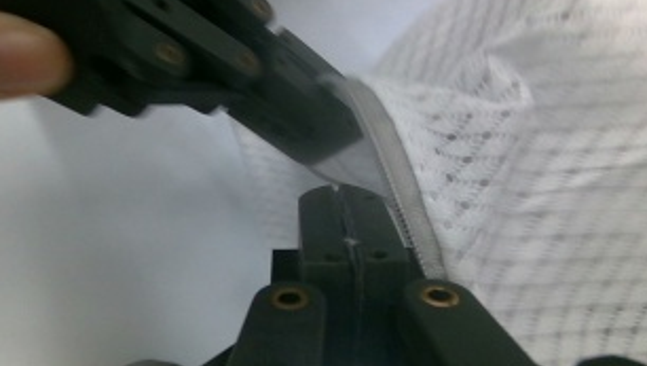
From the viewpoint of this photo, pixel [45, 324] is 19.0 centimetres away.
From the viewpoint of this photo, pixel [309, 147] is 13.1 centimetres away.
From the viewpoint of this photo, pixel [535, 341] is 15.9 centimetres away.
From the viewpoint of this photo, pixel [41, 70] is 8.5 centimetres away.
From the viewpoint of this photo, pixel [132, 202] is 21.4 centimetres away.
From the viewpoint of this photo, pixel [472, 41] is 18.8 centimetres away.
